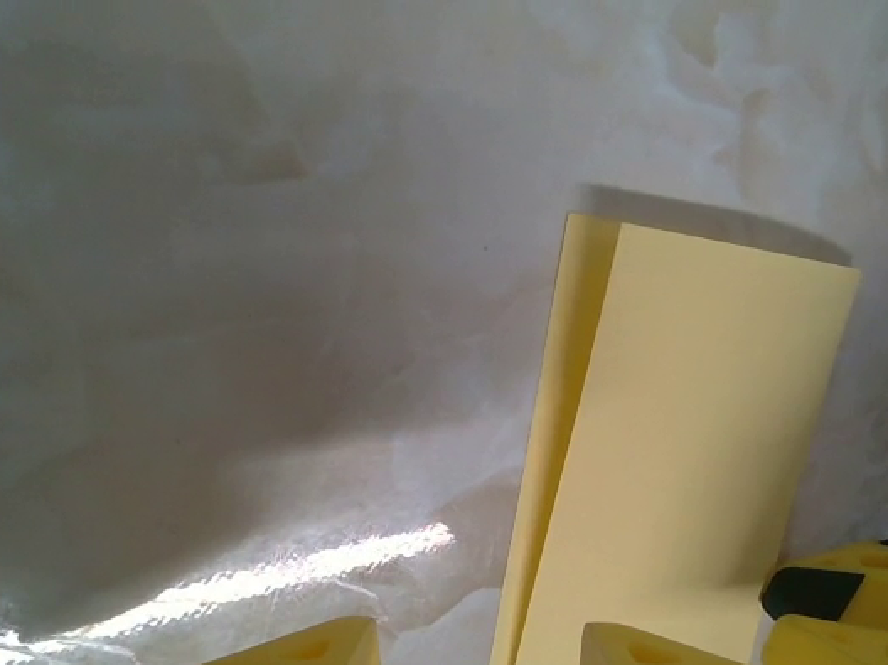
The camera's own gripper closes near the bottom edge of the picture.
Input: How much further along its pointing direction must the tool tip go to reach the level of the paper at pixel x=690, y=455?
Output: 0.070 m in the pointing direction.
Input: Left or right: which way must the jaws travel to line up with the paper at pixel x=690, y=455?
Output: Right, no doubt.
